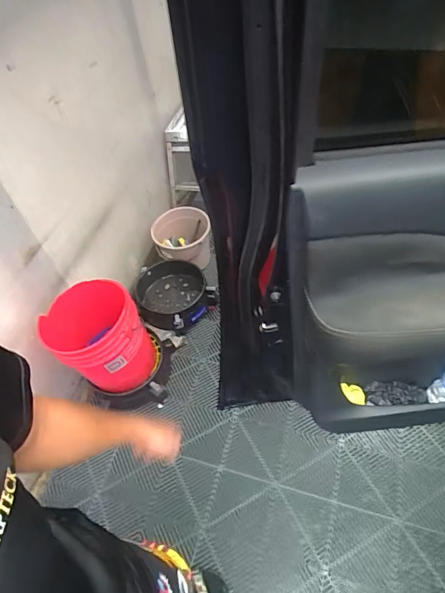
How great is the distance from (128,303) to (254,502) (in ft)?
2.581

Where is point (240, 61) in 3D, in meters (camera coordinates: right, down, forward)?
(0.013, -0.171, 0.295)

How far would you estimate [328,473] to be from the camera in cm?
140.8

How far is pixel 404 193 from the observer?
48.5 cm

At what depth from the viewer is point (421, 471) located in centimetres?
139.2

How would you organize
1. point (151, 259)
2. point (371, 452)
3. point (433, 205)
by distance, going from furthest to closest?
point (151, 259) > point (371, 452) > point (433, 205)

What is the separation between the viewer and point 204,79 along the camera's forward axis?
1.149 ft

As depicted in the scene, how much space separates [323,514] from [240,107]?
4.409 ft

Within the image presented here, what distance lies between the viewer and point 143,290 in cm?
186.0

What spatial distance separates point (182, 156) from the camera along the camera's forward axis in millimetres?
1944

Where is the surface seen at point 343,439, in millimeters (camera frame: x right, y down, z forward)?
(437, 515, 1470)

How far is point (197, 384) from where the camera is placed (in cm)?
165.7

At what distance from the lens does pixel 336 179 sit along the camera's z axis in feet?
1.530

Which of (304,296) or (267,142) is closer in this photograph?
(267,142)

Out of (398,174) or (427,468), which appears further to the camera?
(427,468)

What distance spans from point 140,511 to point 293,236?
1.216 m

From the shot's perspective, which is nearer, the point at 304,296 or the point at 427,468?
the point at 304,296

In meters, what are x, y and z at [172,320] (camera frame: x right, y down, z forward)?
(-0.206, 0.099, 1.663)

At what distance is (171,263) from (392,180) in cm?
146.3

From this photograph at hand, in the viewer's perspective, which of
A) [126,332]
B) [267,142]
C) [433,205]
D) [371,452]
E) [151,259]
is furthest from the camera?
[151,259]

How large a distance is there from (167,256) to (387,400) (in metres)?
1.239

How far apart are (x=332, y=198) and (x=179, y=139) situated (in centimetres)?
158.9

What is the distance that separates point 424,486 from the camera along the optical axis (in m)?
1.358
